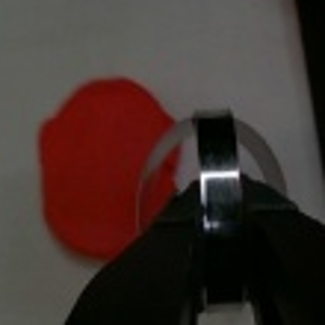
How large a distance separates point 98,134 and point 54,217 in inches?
1.52

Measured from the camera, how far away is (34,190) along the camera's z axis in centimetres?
26.1

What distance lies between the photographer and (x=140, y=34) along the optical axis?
27.0 centimetres

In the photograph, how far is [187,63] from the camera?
0.26 meters

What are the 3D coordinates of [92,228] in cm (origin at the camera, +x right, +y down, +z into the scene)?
(-3.4, 2.5, 23.5)

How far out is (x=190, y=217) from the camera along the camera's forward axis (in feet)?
0.37

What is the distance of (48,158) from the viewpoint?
0.24 meters

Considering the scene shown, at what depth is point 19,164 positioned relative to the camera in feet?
0.87

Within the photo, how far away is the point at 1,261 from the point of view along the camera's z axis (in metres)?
0.26

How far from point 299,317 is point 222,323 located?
0.16 metres

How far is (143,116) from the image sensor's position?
0.788 ft

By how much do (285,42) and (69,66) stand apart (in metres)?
0.12

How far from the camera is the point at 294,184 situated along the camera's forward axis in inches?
9.63

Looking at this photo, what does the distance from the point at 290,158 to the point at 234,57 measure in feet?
0.17

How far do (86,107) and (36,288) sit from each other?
0.08 metres

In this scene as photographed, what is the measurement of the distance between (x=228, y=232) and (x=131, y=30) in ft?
0.57

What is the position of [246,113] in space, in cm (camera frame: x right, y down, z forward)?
(4.7, -2.0, 25.4)

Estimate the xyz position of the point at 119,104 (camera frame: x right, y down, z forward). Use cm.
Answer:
(-2.2, -2.3, 24.2)
